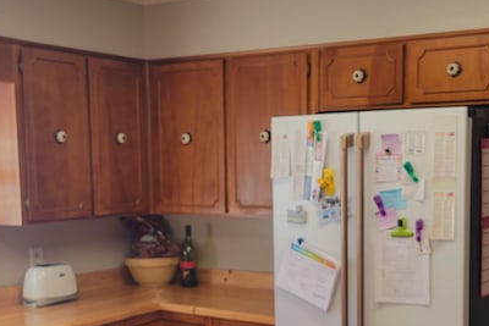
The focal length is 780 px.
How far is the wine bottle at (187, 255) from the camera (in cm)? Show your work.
Endpoints: (186, 225), (189, 287)
True size ≈ 34.1 cm
Apparent size = √((189 - 186)² + (287 - 225)²) = 62 px
Depth = focal length × true size / apparent size = 780 × 34.1 / 62 = 429.0 cm
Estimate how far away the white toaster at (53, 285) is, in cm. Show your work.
Endpoints: (22, 285), (77, 285)
True size ≈ 25.9 cm
Apparent size = 77 - 22 = 55 px
Depth = focal length × true size / apparent size = 780 × 25.9 / 55 = 367.3 cm
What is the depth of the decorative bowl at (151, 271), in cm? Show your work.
Endpoints: (124, 265), (178, 264)
True size ≈ 28.9 cm
Apparent size = √((178 - 124)² + (265 - 264)²) = 54 px
Depth = focal length × true size / apparent size = 780 × 28.9 / 54 = 417.4 cm
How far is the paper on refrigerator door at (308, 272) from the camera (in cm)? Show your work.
Endpoints: (281, 260), (335, 288)
True size ≈ 24.3 cm
Apparent size = √((335 - 281)² + (288 - 260)²) = 61 px
Depth = focal length × true size / apparent size = 780 × 24.3 / 61 = 310.7 cm
